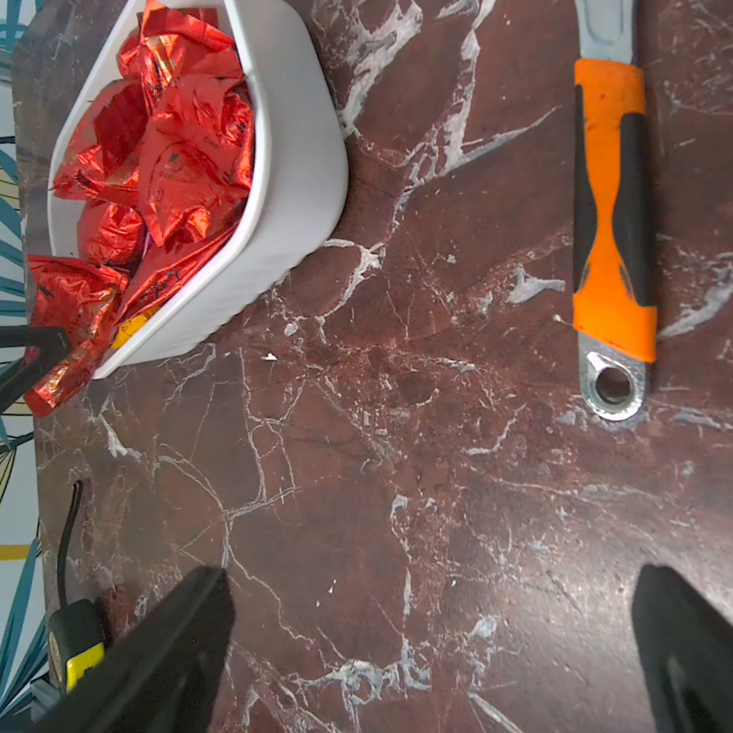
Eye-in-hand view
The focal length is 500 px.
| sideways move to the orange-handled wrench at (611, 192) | 62 mm right |
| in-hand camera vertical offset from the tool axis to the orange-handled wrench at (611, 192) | 44 mm up |
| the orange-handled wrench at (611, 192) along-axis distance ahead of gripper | 109 mm |
